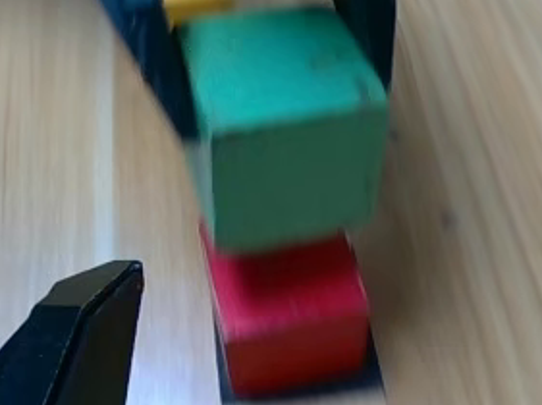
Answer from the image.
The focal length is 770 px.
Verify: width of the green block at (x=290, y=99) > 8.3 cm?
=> nope
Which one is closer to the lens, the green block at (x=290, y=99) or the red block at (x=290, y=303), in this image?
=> the green block
